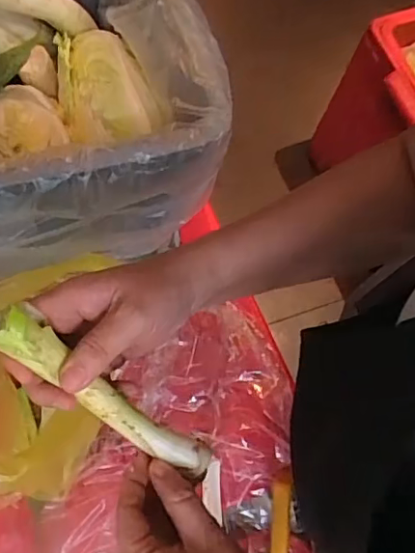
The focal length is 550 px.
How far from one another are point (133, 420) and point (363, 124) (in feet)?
3.88

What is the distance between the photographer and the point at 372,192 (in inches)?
16.01

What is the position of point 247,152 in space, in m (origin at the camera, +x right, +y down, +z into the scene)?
(0.132, -0.449, 2.071)

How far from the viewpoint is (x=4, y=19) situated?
668 mm

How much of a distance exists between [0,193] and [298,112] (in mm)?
1719

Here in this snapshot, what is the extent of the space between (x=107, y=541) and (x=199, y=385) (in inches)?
8.76

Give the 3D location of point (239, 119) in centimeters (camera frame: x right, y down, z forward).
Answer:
(9.8, -54.5, 196.8)

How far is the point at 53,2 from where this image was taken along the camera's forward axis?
0.66 metres

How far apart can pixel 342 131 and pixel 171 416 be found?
0.92 metres

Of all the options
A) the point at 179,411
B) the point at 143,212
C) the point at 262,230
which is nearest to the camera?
the point at 262,230

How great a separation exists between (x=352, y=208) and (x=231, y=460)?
41.9 centimetres

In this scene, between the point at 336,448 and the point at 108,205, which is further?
the point at 108,205

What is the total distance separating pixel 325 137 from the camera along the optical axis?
1.39m

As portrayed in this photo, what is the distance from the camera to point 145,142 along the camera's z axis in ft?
1.67

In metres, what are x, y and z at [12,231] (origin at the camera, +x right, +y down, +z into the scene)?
(-0.203, -0.046, 0.543)

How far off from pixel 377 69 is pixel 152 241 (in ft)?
2.77

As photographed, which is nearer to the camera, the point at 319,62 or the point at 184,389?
the point at 184,389

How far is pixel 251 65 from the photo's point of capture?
185.3 centimetres

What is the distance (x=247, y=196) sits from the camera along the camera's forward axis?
2.19 metres

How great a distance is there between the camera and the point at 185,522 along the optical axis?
1.027ft

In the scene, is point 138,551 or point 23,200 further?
point 23,200

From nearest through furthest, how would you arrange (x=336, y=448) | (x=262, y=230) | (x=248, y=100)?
(x=336, y=448) < (x=262, y=230) < (x=248, y=100)

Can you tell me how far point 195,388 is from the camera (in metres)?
0.72
